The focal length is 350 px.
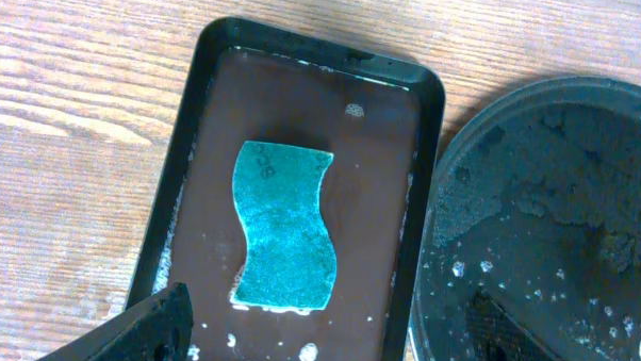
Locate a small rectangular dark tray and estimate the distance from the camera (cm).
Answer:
(212,117), 27.2 cm

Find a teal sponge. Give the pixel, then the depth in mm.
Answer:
(286, 226), 246 mm

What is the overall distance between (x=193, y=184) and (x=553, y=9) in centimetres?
37.2

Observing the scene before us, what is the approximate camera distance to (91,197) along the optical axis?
262 mm

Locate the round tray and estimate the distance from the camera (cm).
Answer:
(541, 181), 29.5 cm

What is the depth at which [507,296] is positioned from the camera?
27.9 centimetres

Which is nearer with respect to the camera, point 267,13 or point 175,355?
point 175,355

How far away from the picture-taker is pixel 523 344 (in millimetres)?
70

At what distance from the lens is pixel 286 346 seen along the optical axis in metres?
0.257

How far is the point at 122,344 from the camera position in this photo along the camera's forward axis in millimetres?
67

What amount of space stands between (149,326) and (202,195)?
0.196m

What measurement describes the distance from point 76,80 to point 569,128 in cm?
41.7

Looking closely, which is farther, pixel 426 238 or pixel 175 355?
pixel 426 238

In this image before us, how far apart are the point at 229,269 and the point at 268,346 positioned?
0.064 meters

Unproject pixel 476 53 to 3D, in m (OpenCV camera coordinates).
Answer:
(0.144, -0.117, 0.312)

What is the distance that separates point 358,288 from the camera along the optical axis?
0.882 feet

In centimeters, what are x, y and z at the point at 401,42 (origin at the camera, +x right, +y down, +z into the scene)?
(7.3, -12.3, 30.5)

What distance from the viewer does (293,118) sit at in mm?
280

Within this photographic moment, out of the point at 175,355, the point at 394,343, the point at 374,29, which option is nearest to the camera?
the point at 175,355

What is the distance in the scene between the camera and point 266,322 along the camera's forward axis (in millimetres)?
258
